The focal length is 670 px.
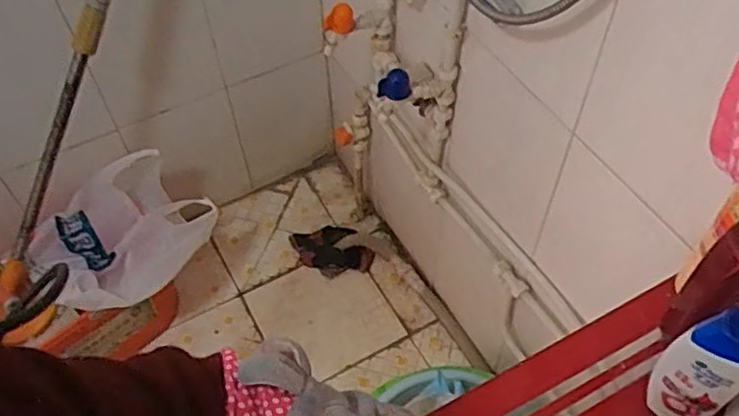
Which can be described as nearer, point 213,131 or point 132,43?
point 132,43

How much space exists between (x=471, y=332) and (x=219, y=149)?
0.666 meters

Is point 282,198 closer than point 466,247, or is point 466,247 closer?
point 466,247

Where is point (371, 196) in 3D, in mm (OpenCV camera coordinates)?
(5, -27, 1586)

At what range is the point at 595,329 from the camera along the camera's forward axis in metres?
0.668

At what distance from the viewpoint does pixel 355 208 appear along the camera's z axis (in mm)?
1617

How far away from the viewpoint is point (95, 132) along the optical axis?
130.6cm

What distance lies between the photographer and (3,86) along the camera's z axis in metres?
1.102

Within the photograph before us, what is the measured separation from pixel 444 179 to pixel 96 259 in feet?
2.168

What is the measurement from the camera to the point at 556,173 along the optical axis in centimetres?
92.5

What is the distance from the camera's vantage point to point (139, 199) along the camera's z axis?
1.280 metres

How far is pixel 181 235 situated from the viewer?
130.0 cm

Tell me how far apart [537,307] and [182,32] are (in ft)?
2.646

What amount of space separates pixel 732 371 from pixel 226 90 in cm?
109.1

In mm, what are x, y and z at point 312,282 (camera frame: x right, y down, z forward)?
(-130, 171, 1533)

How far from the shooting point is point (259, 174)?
1.580 meters

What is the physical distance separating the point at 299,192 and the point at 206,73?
407 millimetres

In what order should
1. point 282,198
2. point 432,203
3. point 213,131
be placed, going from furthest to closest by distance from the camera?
point 282,198
point 213,131
point 432,203

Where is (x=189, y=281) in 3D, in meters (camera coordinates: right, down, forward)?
(-0.402, 0.163, 1.497)

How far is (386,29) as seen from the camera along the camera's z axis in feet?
3.600

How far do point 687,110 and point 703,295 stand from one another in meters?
0.236

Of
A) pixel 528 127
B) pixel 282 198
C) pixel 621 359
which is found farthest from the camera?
pixel 282 198

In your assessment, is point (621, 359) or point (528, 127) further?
point (528, 127)
